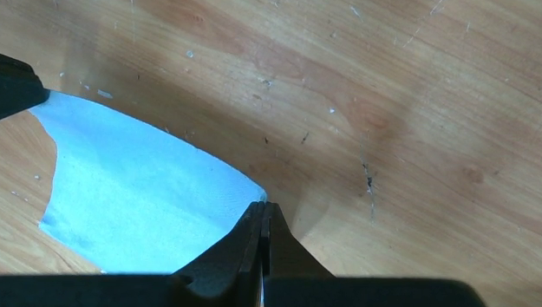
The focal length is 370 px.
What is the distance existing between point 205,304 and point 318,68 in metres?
0.127

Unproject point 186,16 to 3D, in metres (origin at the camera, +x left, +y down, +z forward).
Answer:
(0.037, -0.060, 0.166)

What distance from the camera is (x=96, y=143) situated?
18.7 cm

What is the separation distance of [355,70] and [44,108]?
0.461 ft

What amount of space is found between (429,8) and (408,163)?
61 mm

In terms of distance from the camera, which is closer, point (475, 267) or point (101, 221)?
point (475, 267)

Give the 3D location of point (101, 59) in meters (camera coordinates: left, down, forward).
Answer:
(0.084, -0.046, 0.186)

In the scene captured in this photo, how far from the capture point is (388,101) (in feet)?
0.498

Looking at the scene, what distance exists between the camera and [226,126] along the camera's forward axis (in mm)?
177

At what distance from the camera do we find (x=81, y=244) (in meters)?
0.228

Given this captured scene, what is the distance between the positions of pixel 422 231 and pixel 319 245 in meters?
0.049

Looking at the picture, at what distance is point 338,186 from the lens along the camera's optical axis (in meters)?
0.170

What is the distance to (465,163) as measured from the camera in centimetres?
15.0

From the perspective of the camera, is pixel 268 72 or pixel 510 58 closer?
pixel 510 58

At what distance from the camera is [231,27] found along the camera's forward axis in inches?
6.35

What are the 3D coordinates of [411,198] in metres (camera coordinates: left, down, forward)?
(-0.062, 0.020, 0.161)

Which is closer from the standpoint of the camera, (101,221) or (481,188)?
(481,188)

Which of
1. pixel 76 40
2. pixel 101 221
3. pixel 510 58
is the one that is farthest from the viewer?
pixel 101 221

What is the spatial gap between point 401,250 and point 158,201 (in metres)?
0.125

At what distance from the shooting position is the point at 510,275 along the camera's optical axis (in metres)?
0.159

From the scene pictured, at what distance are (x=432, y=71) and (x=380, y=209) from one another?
0.063 m

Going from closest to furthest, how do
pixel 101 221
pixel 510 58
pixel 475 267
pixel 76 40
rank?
pixel 510 58 → pixel 475 267 → pixel 76 40 → pixel 101 221

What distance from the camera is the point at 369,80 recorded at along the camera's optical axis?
15.1 centimetres
